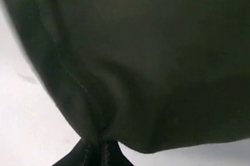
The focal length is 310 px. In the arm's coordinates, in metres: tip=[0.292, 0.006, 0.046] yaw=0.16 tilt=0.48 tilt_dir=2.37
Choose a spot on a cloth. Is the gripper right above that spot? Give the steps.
Cloth: pixel (159, 23)
Going straight down, the gripper lands at: (114, 103)
Gap right in the image ≈ 0.022 m
Gap up in the image ≈ 0.046 m
Image right, in the arm's axes = (cos(yaw), sin(yaw)) = (cos(0.16), sin(0.16)) = (0.987, 0.159)
Image up, in the arm's axes = (-sin(yaw), cos(yaw)) = (-0.159, 0.987)
Move = gap right × image right + gap up × image up = 0.022 × (0.987, 0.159) + 0.046 × (-0.159, 0.987) = (0.014, 0.049) m
Target = tip + move = (0.292, 0.006) + (0.014, 0.049) = (0.306, 0.055) m
Distance to move = √(0.014² + 0.049²) = 0.051 m
Lined up (within 0.02 m)? 0.051 ≥ 0.02, so no
